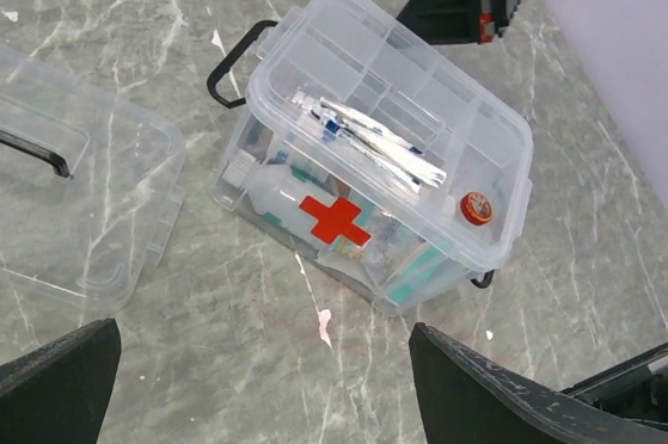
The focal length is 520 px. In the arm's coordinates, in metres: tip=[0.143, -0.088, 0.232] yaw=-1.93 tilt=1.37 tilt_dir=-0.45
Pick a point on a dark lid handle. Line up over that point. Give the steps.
Dark lid handle: pixel (4, 141)
Going straight down, the gripper lands at: (132, 439)
Error right in the picture ~ -0.111 m
Error up in the picture ~ 0.168 m
Picture right, in the arm's axes = (cos(yaw), sin(yaw)) = (cos(-1.93), sin(-1.93)) = (-0.352, -0.936)
Picture up, in the arm's axes = (-sin(yaw), cos(yaw)) = (0.936, -0.352)
Move = error right * picture right + error up * picture up = -0.111 * (-0.352, -0.936) + 0.168 * (0.936, -0.352) = (0.196, 0.045) m
Goal = tip + move = (0.143, -0.088) + (0.196, 0.045) = (0.339, -0.043) m
Length of the move = sqrt(0.196**2 + 0.045**2) = 0.201 m
Lined up to begin with (within 0.02 m)? 0.201 >= 0.02, so no
